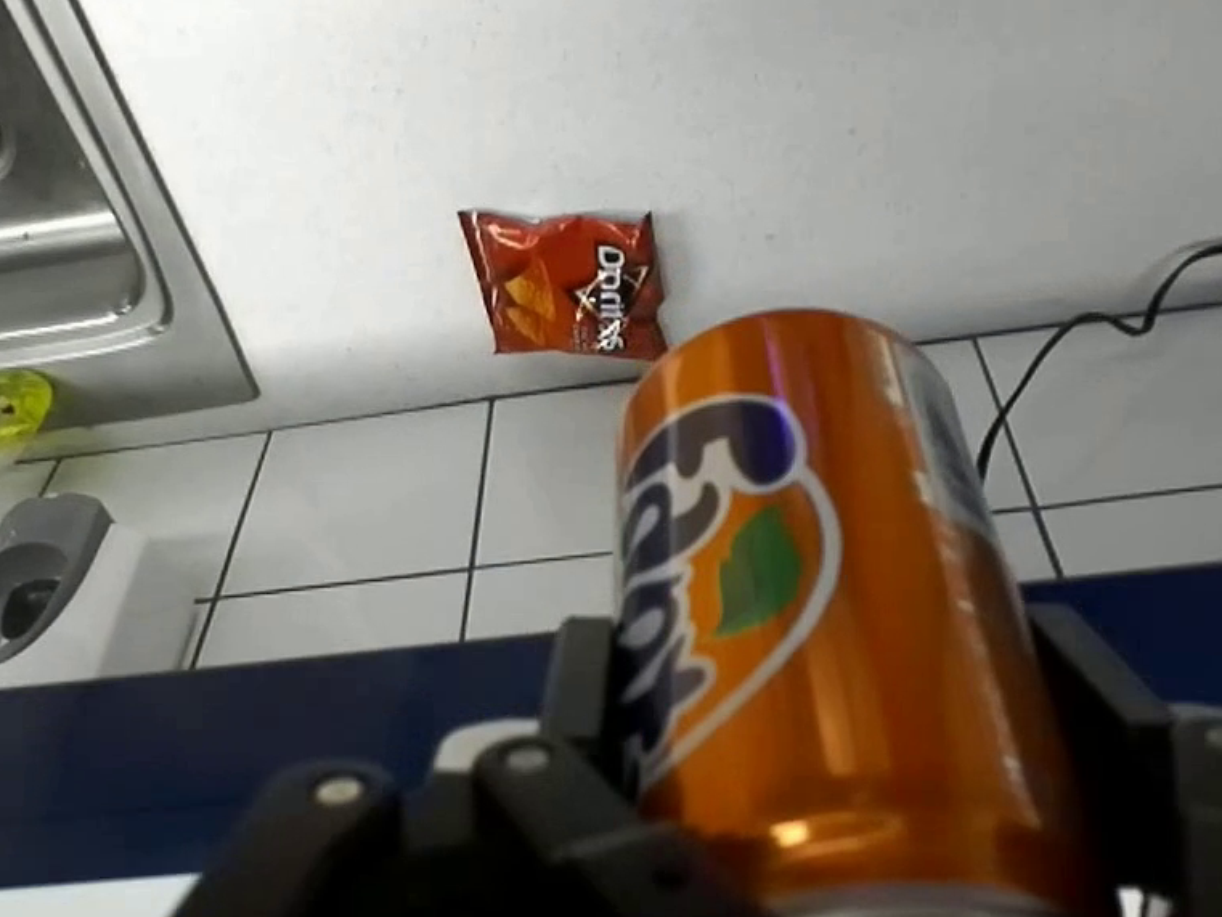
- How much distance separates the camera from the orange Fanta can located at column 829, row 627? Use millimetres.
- 134mm
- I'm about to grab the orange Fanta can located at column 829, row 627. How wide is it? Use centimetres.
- 5.2cm
